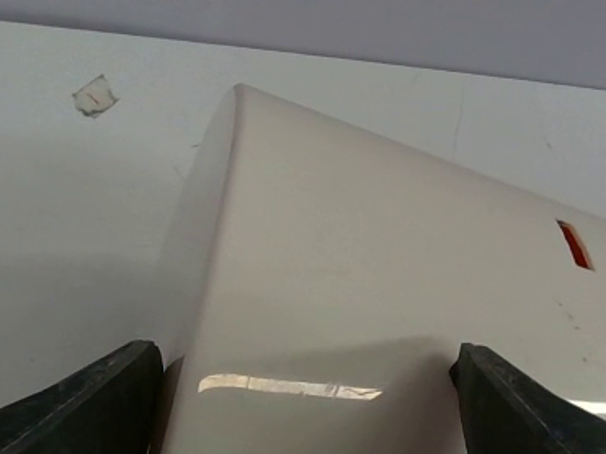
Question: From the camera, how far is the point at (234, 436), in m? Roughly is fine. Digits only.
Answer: 0.12

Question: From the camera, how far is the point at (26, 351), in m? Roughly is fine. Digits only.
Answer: 0.35

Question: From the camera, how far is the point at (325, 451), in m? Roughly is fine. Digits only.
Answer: 0.13

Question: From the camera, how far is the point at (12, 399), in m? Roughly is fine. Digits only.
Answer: 0.33

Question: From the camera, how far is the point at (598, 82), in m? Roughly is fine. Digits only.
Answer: 0.62

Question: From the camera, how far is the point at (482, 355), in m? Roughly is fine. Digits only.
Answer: 0.13

